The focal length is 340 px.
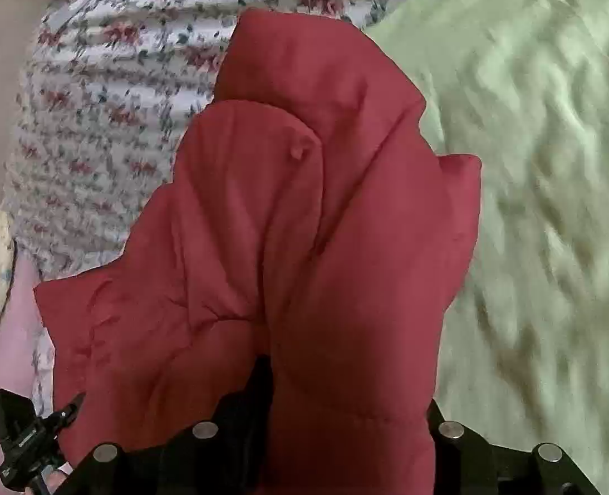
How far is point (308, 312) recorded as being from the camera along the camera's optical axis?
0.297 feet

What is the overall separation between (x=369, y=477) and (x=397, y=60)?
1.001 ft

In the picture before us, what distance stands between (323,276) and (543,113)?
0.174m

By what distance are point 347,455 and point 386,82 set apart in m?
0.118

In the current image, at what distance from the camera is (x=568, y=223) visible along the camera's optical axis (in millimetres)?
131

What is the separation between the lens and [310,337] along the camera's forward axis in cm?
8.9

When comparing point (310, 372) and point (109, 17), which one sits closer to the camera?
point (310, 372)

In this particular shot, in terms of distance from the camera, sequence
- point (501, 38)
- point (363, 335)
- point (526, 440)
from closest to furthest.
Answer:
point (363, 335), point (526, 440), point (501, 38)

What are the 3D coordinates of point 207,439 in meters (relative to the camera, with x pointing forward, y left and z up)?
(0.073, 0.025, -0.047)

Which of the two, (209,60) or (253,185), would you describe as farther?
(209,60)

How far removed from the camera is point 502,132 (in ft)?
0.572

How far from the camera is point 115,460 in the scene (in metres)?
0.063

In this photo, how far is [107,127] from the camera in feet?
1.350

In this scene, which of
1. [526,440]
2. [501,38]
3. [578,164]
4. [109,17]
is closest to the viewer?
[526,440]

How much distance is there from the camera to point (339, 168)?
0.101 m

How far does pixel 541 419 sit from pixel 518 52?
22.6 centimetres

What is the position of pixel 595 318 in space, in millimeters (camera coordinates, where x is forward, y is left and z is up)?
(106, -125, -28)

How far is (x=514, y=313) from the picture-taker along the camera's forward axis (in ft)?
0.463

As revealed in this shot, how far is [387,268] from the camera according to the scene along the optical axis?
0.085 meters

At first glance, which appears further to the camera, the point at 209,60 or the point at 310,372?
the point at 209,60

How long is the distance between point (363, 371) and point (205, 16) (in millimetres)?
381

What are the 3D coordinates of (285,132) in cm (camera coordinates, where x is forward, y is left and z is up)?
(11.5, 0.7, 4.0)

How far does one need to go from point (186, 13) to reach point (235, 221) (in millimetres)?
321
